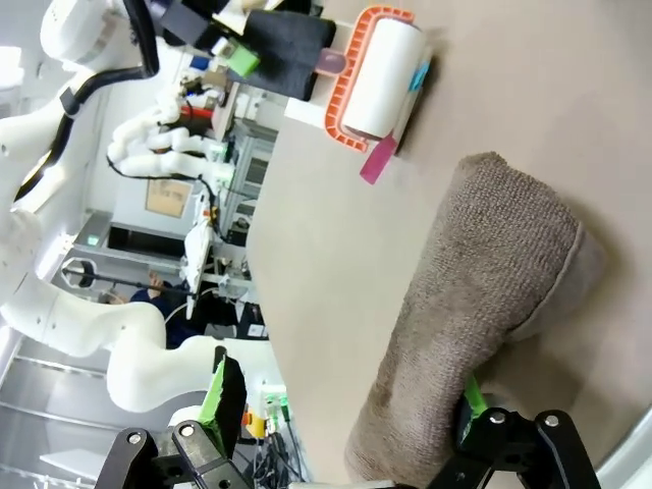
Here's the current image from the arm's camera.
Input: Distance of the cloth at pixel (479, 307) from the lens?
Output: Approximately 5 inches.
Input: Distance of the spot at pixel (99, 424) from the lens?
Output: Approximately 99 inches.
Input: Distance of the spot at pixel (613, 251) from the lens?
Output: Approximately 6 inches.
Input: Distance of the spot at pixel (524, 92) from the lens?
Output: Approximately 8 inches.
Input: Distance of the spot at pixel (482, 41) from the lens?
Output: Approximately 10 inches.
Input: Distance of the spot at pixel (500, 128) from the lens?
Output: Approximately 9 inches.
